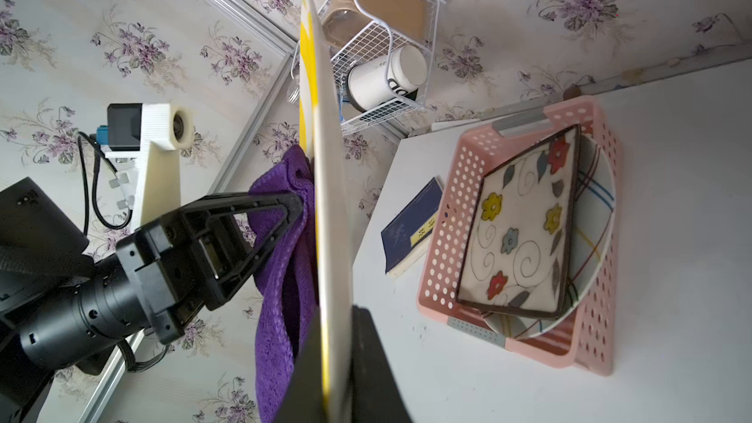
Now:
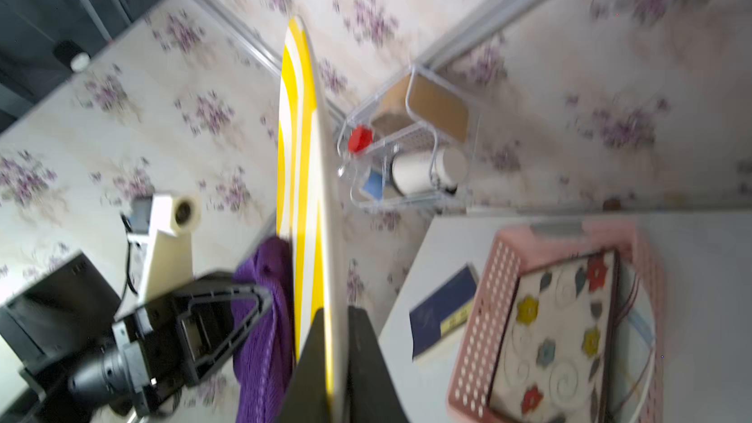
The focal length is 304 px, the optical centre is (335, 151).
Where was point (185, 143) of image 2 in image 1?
[114, 85]
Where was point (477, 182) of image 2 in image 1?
[440, 95]
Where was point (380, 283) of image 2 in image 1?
[353, 212]
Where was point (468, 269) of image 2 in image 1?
[435, 183]
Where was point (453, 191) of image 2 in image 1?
[413, 96]
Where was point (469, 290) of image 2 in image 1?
[436, 201]
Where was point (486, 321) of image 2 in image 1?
[453, 223]
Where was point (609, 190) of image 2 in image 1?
[570, 78]
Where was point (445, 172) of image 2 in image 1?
[402, 73]
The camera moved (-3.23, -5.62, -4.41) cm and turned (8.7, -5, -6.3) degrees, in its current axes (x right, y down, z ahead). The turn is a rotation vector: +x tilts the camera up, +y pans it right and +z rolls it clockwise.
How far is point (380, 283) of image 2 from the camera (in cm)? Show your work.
Match in image 1: (353, 212)
Lens distortion: small, but non-square pixels can throw off triangulation
Depth ≈ 86.4 cm
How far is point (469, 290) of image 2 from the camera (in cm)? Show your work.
Match in image 1: (436, 201)
Lens distortion: small, but non-square pixels can throw off triangulation
Depth ≈ 62.7 cm
